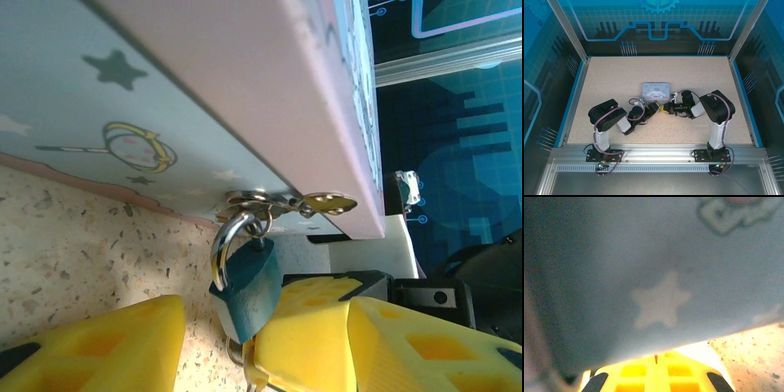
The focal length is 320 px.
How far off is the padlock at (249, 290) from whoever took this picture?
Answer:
About 0.09 m
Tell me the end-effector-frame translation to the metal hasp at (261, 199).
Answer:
0.00 m to the left, 0.03 m up, 0.01 m forward
